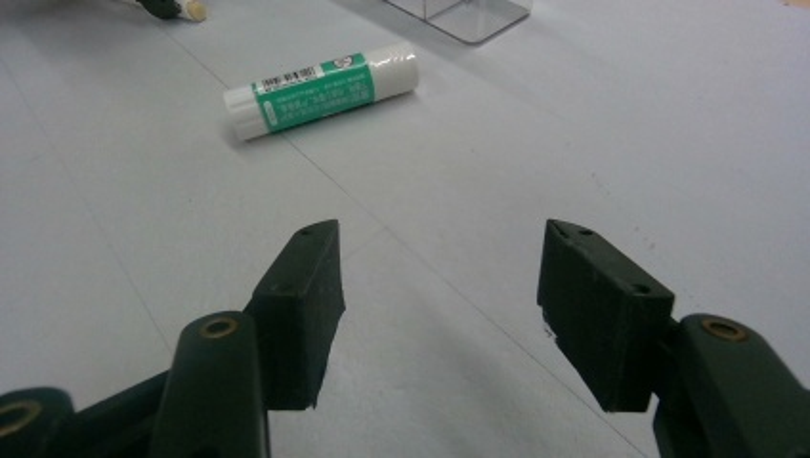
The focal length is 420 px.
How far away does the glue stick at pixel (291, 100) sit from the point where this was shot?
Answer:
approx. 19.9 cm
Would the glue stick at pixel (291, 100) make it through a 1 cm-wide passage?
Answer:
no
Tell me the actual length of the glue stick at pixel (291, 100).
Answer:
approx. 9.6 cm
